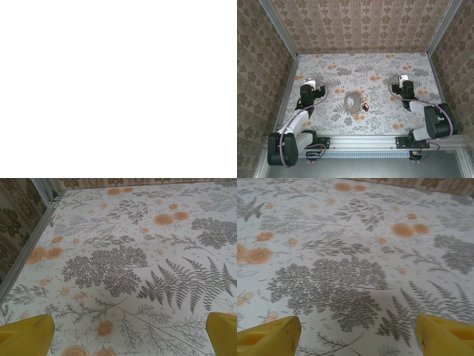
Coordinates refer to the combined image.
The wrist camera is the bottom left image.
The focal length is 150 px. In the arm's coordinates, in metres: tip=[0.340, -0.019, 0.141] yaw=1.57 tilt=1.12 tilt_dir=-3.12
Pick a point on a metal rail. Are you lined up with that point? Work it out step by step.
Metal rail: pixel (27, 248)
Going straight down, the gripper lands at: (136, 352)
Gap right in the picture: about -0.247 m
Gap up in the picture: about 0.223 m
Picture right, in the arm's axes = (cos(yaw), sin(yaw)) = (cos(1.57), sin(1.57)) = (0.001, 1.000)
Picture up, in the arm's axes = (-sin(yaw), cos(yaw)) = (-1.000, 0.001)
Move = gap right * picture right + gap up * picture up = -0.247 * (0.001, 1.000) + 0.223 * (-1.000, 0.001) = (-0.223, -0.247) m
Goal = tip + move = (0.340, -0.019) + (-0.223, -0.247) = (0.117, -0.266) m
Distance to move = sqrt((-0.223)^2 + (-0.247)^2) = 0.333 m
Lined up (within 0.02 m)? 0.333 >= 0.02, so no
